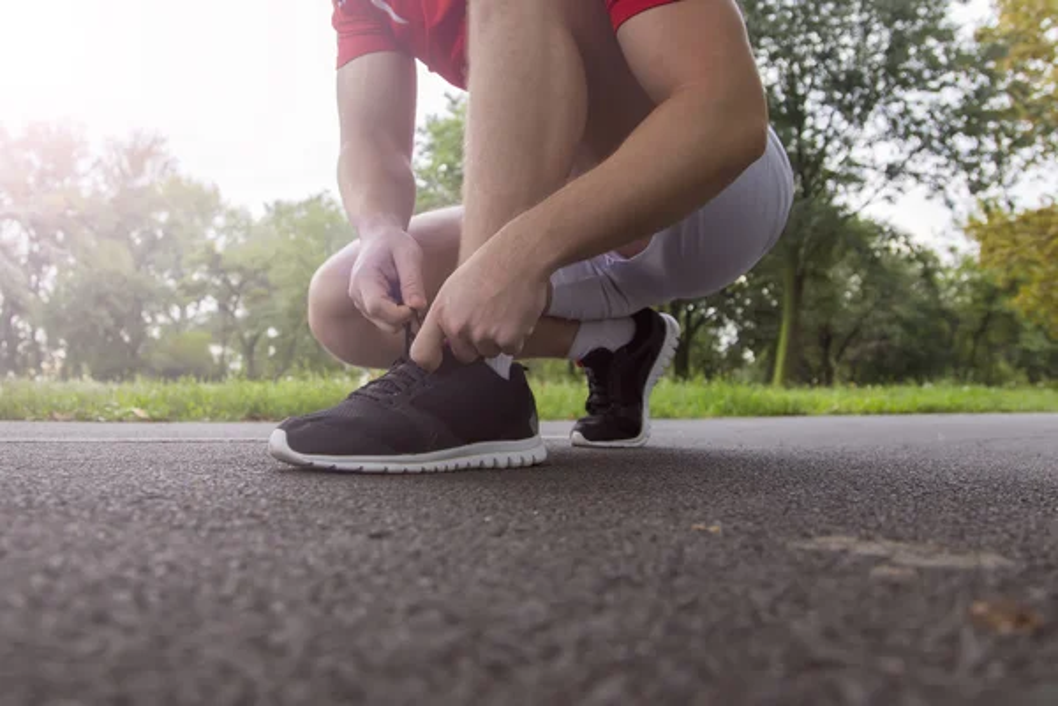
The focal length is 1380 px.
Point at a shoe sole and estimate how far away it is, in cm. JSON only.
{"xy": [417, 461], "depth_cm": 142.5}
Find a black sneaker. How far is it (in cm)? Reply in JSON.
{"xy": [420, 424], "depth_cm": 143.1}
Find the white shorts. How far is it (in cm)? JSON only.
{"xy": [686, 249], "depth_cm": 176.0}
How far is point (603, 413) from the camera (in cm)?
189.3
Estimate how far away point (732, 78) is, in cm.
133.8
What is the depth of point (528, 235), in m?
1.310
